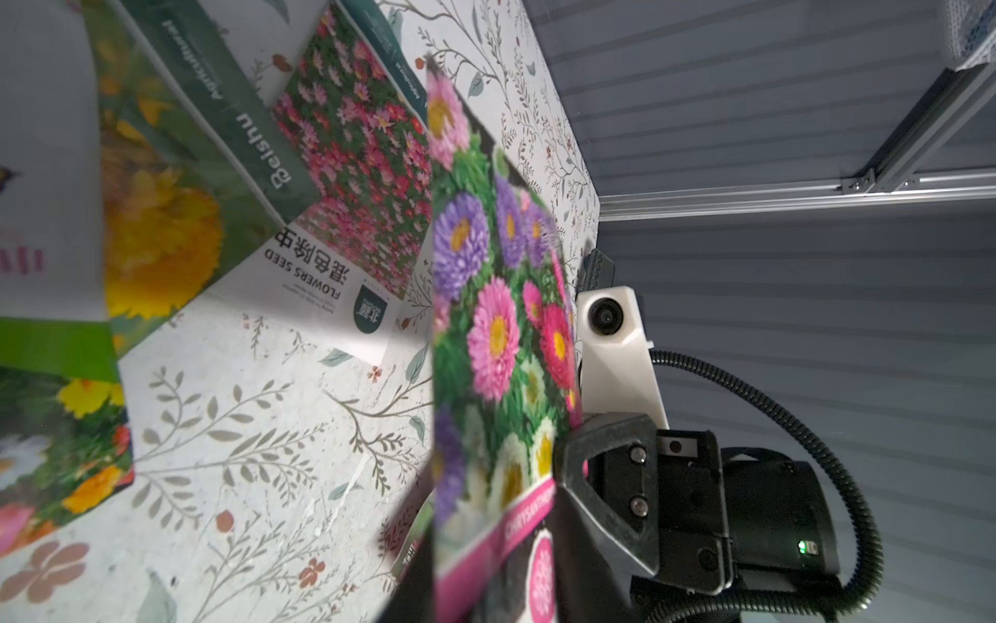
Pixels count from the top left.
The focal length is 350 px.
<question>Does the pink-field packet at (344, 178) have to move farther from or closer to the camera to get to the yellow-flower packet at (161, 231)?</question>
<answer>closer</answer>
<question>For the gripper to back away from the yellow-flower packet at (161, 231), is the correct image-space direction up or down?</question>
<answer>down</answer>
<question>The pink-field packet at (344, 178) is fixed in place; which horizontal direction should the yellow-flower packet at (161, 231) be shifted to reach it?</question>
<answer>right</answer>
